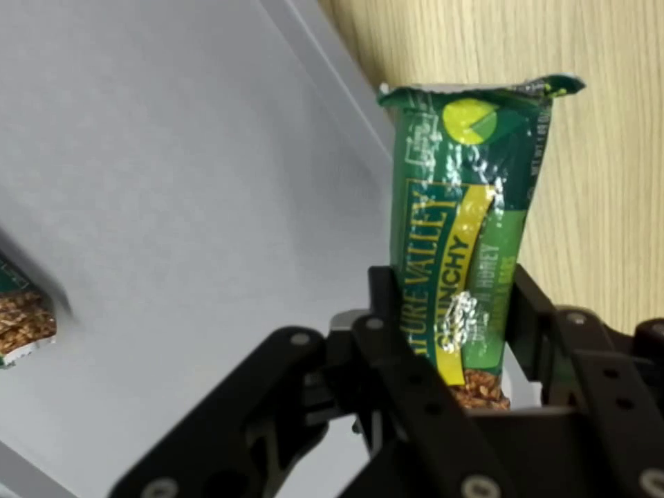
[request] Find a green granola bar. Give the pixel, then the depth in millimeters.
[reply] (464, 194), 133 mm
